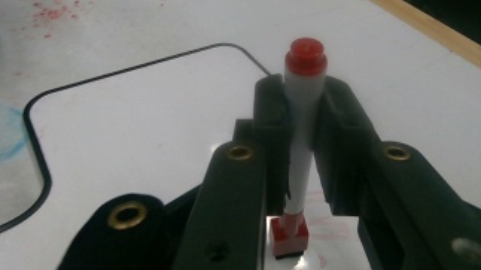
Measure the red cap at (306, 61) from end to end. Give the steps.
Physical size ≈ 1.0 cm
Opposite edges: (306, 38), (306, 75)
Apparent size = 75 - 38 = 37 px
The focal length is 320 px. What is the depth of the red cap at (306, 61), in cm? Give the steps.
Depth = focal length * physical size / apparent size = 320 * 1.0 / 37 = 8.6 cm
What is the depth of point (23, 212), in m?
0.154
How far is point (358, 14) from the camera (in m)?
0.375
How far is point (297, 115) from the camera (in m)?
0.093
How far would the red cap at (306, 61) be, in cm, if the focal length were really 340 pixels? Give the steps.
Depth = focal length * physical size / apparent size = 340 * 1.0 / 37 = 9.2 cm
